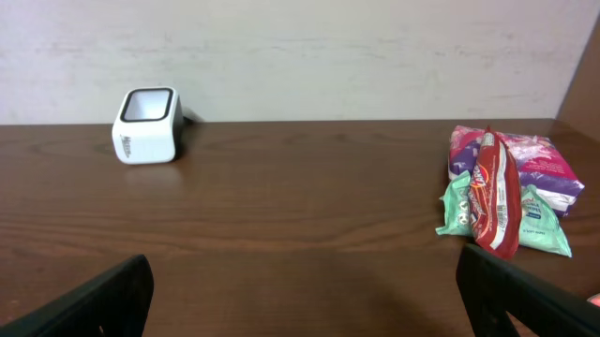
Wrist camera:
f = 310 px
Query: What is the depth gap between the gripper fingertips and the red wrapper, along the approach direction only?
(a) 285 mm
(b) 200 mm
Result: (b) 200 mm
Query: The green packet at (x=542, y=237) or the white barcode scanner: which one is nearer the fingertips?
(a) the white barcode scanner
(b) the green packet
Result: (b) the green packet
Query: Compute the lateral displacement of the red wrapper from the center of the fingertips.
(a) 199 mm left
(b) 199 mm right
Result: (b) 199 mm right
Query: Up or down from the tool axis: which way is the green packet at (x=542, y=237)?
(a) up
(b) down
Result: (b) down
